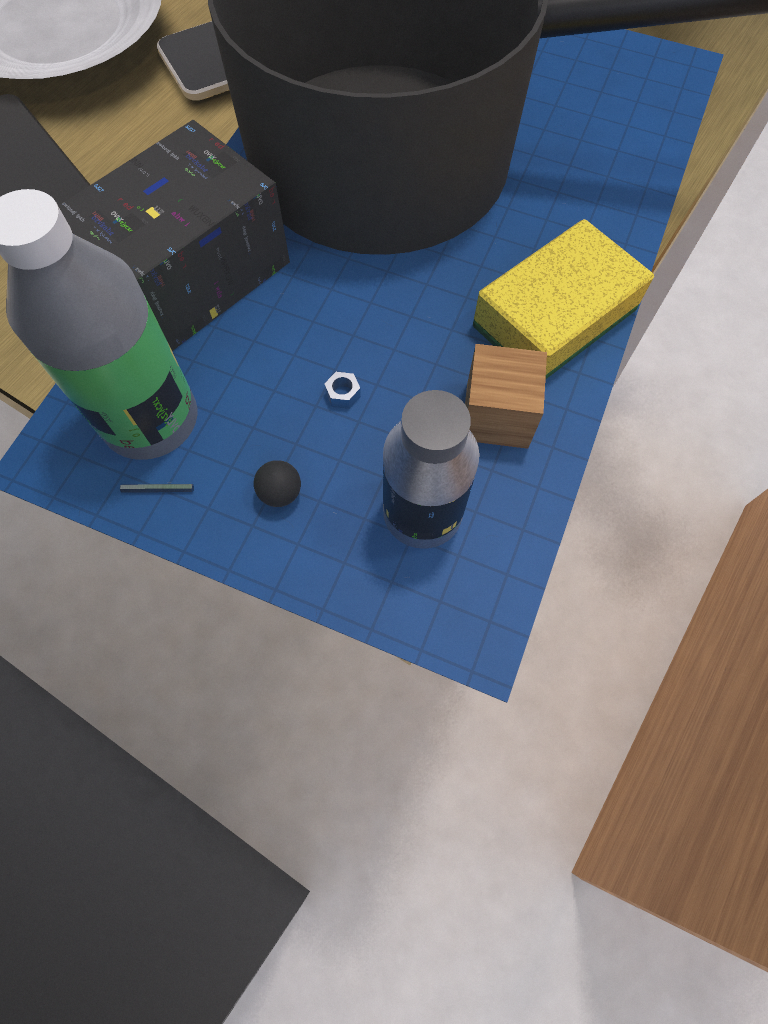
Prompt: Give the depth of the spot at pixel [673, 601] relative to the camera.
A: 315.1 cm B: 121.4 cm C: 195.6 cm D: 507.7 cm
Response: B: 121.4 cm

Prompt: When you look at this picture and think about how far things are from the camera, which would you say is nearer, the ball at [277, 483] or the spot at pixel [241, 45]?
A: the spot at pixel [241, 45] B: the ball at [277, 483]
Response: B: the ball at [277, 483]

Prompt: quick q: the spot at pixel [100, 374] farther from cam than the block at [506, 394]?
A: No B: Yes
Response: A: No

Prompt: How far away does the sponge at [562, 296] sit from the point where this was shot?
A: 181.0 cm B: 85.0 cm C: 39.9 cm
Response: C: 39.9 cm

